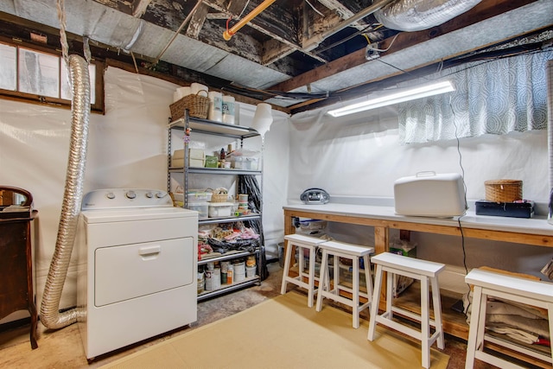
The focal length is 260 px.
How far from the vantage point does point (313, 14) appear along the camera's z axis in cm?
210

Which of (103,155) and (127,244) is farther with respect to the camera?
(103,155)

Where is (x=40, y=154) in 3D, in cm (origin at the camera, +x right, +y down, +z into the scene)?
(-192, -25, 211)

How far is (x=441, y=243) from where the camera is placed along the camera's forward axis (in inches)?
102

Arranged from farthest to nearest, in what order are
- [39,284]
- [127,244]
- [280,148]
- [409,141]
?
[280,148], [409,141], [39,284], [127,244]

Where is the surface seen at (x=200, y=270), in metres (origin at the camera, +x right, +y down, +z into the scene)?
(-0.77, 0.86, 2.62)

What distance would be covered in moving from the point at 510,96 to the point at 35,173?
154 inches

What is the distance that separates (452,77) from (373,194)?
1.40m

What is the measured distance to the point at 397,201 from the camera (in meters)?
2.16

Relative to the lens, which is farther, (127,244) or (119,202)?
(119,202)

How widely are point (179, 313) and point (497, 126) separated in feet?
9.90

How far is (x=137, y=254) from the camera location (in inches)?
71.8

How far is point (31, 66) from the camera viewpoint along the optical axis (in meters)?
2.10

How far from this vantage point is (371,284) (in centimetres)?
226

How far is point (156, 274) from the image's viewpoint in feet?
6.25

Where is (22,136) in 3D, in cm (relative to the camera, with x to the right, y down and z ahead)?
(-200, -38, 204)

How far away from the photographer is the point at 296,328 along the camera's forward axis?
6.88 ft

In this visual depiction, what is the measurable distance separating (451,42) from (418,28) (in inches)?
24.0

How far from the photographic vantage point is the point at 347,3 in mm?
1749

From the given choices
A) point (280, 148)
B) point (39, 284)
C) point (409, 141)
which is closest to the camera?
point (39, 284)

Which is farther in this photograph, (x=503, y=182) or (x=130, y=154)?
(x=130, y=154)

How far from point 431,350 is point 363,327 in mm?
485

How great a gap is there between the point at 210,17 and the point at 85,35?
42.9 inches
